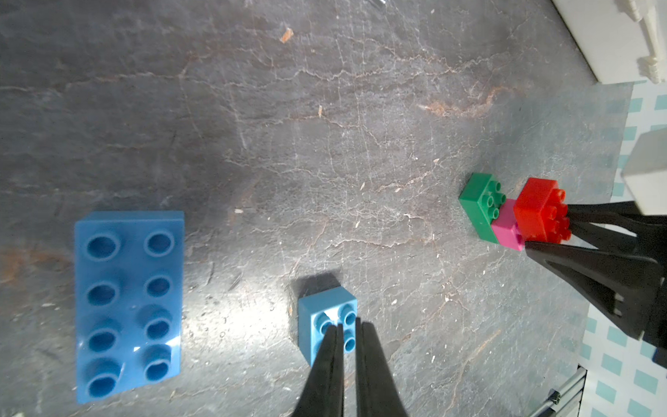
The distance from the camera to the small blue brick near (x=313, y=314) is 14.5 cm.
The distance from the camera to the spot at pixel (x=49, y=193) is 10.0 cm.
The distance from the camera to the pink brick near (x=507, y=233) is 21.8 cm.
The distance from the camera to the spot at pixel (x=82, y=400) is 9.6 cm.
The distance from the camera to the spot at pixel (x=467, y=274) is 25.3 cm.
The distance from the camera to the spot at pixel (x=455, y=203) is 22.6 cm.
